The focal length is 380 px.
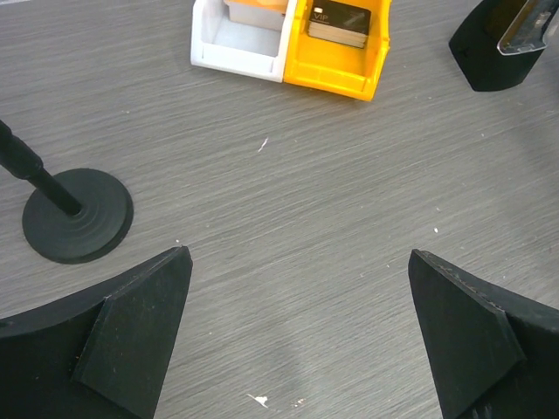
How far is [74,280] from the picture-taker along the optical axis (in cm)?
40.5

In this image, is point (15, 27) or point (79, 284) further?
point (15, 27)

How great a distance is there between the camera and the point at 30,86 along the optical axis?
49.3 cm

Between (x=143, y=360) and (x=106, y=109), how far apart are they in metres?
0.45

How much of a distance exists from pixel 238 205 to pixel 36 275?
0.724ft

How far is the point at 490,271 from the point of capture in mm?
432

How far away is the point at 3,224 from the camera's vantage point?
424 millimetres

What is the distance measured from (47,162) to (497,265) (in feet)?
1.79

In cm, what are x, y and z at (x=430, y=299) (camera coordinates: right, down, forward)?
(5.0, 3.0, 12.2)

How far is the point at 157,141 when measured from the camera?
47.3 centimetres

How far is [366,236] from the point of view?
0.44 meters

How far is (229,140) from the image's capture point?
48.0 centimetres

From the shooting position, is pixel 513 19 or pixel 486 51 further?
pixel 486 51

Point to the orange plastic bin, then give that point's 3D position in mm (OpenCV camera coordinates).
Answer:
(328, 80), at (64, -165, 481)

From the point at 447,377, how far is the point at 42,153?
1.620ft

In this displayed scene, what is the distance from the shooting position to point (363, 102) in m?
0.52

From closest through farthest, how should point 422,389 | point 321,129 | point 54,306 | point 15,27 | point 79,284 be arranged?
point 54,306, point 422,389, point 79,284, point 321,129, point 15,27

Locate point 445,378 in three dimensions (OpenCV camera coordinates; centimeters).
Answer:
(5.0, 5.1, 10.9)
